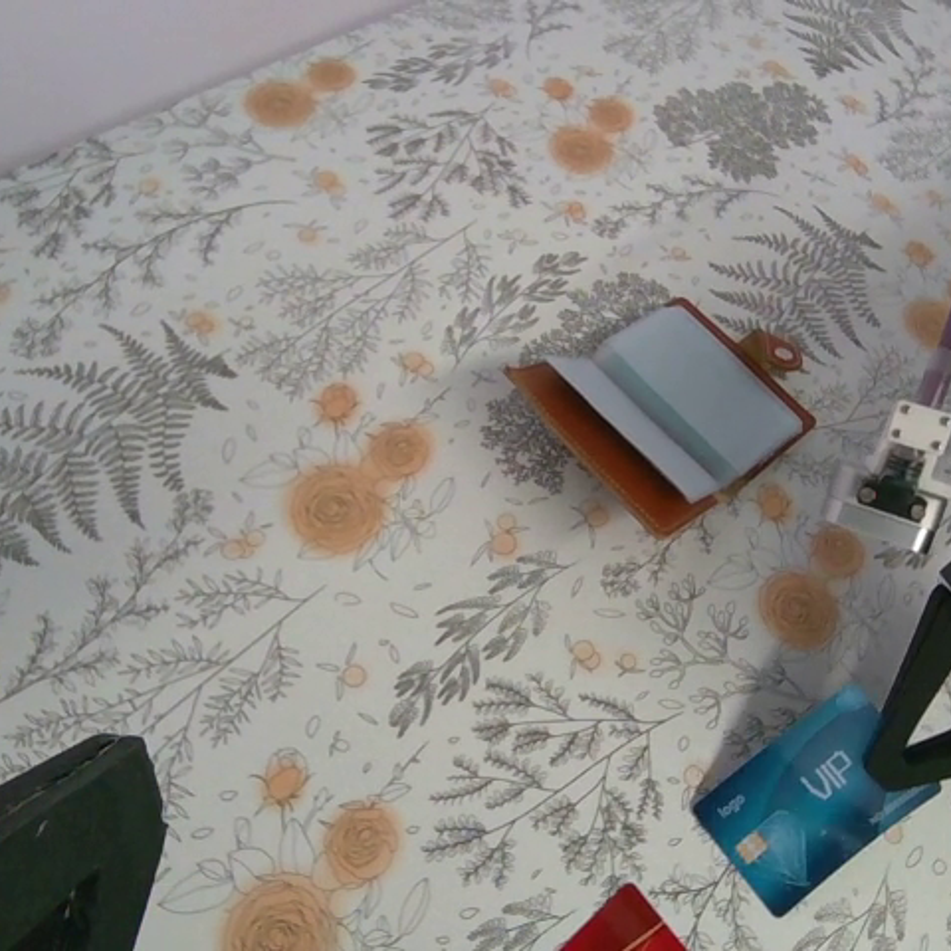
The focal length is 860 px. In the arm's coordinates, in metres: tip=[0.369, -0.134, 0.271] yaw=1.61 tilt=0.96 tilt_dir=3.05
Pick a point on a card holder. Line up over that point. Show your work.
Card holder: pixel (613, 460)
Going straight down, the gripper lands at: (441, 901)
Error right in the image ≈ 0.062 m
Error up in the image ≈ 0.167 m
Image right, in the arm's axes = (cos(yaw), sin(yaw)) = (cos(1.61), sin(1.61)) = (-0.039, 0.999)
Image up, in the arm's axes = (-sin(yaw), cos(yaw)) = (-0.999, -0.039)
Move = error right · image right + error up · image up = 0.062 · (-0.039, 0.999) + 0.167 · (-0.999, -0.039) = (-0.169, 0.055) m
Target = tip + move = (0.369, -0.134) + (-0.169, 0.055) = (0.200, -0.079) m
Length of the move = √((-0.169)² + 0.055²) = 0.178 m
Lined up before moving (within 0.02 m)? 0.178 ≥ 0.02, so no
